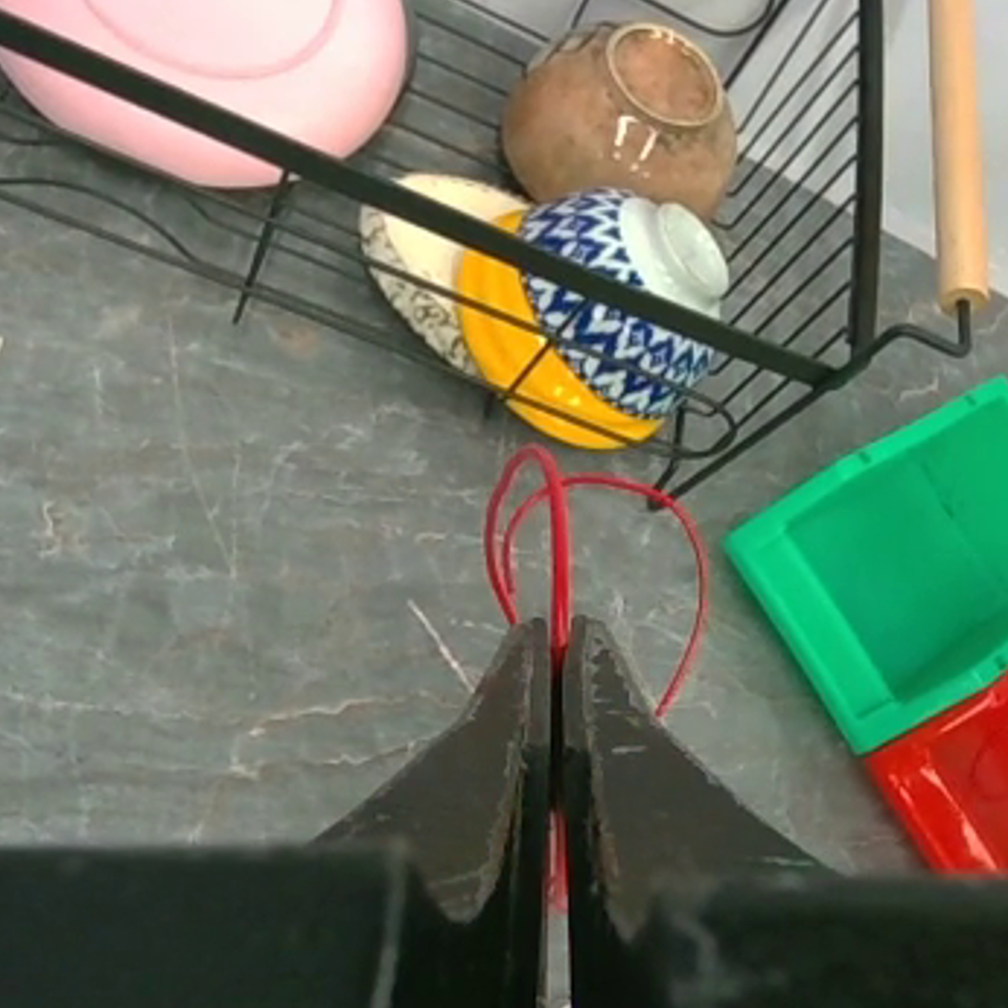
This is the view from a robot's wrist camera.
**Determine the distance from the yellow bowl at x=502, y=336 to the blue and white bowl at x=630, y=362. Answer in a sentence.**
The vector from the yellow bowl at x=502, y=336 to the blue and white bowl at x=630, y=362 has a length of 2.3 in.

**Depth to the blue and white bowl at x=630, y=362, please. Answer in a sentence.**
The photo places the blue and white bowl at x=630, y=362 at a depth of 19.6 in.

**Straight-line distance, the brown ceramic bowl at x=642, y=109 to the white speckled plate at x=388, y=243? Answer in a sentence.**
From the brown ceramic bowl at x=642, y=109 to the white speckled plate at x=388, y=243 it is 5.6 in.

